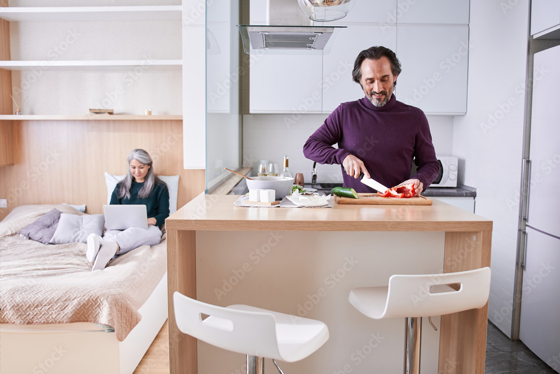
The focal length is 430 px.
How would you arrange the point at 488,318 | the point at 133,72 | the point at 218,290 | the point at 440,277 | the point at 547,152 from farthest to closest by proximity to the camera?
the point at 133,72 > the point at 488,318 > the point at 547,152 > the point at 218,290 > the point at 440,277

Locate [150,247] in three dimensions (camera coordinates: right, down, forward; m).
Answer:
(-0.90, 0.42, 2.97)

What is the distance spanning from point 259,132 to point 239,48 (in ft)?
2.32

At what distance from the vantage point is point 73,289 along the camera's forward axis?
208 cm

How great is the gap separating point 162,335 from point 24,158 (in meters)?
2.08

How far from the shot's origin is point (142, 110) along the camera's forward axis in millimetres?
3614

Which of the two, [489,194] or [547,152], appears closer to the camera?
[547,152]

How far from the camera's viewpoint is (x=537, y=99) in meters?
2.37

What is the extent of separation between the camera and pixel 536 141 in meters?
2.38

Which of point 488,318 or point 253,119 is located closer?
point 488,318

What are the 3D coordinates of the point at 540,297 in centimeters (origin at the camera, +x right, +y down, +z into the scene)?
(143, 61, 234)

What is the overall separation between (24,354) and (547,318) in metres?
2.65

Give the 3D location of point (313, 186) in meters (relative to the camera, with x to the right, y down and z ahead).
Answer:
(0.26, 0.00, 3.38)

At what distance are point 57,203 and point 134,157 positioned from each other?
0.95 meters

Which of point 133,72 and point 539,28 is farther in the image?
point 133,72

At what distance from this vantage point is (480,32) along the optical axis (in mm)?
3053

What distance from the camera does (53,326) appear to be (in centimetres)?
201

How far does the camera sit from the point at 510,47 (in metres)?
2.62

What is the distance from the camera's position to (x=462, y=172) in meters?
3.37

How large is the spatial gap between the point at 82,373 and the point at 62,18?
2.75 m

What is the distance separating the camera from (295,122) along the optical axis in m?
3.66

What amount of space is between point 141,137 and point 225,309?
2.90m

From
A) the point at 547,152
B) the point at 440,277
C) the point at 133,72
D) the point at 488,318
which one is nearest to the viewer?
the point at 440,277
